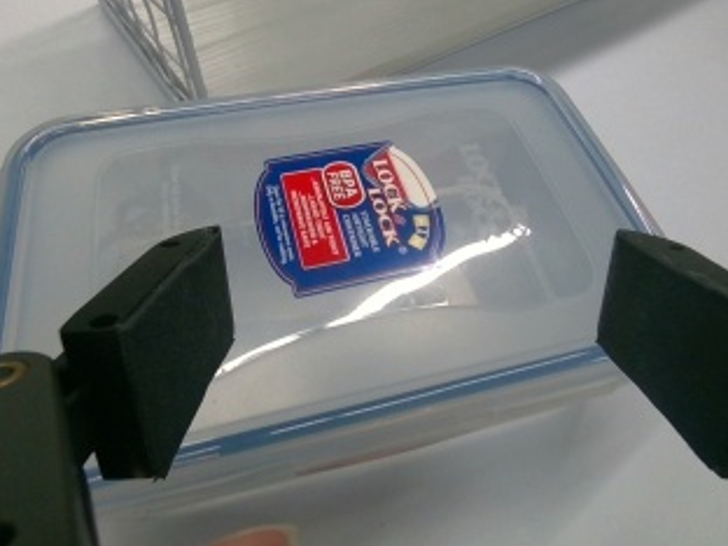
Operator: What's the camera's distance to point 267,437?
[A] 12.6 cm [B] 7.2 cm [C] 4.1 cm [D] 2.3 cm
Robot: A
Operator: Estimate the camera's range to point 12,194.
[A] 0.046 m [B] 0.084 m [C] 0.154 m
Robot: C
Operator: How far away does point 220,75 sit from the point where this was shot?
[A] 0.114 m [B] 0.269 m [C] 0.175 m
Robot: B
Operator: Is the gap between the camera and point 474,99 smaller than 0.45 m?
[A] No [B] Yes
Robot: B
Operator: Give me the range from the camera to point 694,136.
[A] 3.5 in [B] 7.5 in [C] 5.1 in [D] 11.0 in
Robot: D
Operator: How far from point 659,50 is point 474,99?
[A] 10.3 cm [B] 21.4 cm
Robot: B
